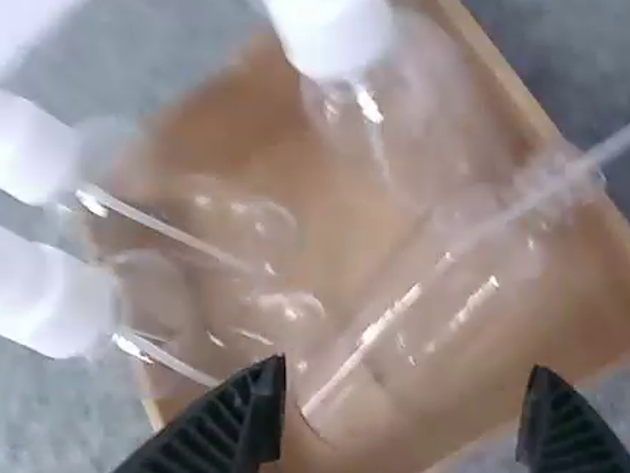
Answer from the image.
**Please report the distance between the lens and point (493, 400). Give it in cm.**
23 centimeters.

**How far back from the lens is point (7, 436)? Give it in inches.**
14 inches.

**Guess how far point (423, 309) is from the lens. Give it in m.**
0.25 meters.

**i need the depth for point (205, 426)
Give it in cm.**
11 centimeters.

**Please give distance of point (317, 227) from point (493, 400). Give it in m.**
0.10 meters.

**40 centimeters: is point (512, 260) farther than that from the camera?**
Nope.

